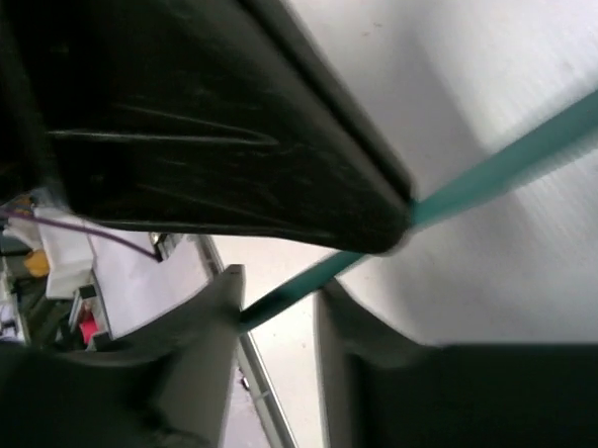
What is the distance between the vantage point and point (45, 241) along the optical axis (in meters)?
0.751

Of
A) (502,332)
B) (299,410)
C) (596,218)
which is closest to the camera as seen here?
(596,218)

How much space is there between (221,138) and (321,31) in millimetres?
188

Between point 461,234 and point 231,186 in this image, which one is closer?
point 231,186

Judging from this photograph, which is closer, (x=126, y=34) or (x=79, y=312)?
(x=126, y=34)

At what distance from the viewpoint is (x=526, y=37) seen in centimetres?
16.0

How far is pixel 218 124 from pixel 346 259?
0.052m

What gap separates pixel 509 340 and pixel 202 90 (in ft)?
0.579

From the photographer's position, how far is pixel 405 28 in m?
0.200

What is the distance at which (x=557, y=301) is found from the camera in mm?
166

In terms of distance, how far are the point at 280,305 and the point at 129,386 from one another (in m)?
0.081

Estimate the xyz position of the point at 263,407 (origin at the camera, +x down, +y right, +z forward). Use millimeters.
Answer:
(173, -33, 369)

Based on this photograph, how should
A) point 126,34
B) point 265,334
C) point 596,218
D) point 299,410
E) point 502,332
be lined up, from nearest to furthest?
point 126,34, point 596,218, point 502,332, point 299,410, point 265,334

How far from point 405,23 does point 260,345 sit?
0.915 feet

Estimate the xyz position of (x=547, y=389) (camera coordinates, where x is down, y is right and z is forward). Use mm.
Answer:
(13, 20, 31)

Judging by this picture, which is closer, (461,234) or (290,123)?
(290,123)

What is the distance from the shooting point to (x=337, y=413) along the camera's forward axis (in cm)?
6.8

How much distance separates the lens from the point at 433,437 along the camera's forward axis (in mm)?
32

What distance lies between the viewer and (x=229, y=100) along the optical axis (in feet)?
0.271

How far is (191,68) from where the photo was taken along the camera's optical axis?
0.265 feet

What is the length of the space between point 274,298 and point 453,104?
13.0 cm

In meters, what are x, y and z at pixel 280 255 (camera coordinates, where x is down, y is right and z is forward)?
(0.025, -0.014, 0.312)

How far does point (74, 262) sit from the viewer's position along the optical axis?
77.4 cm
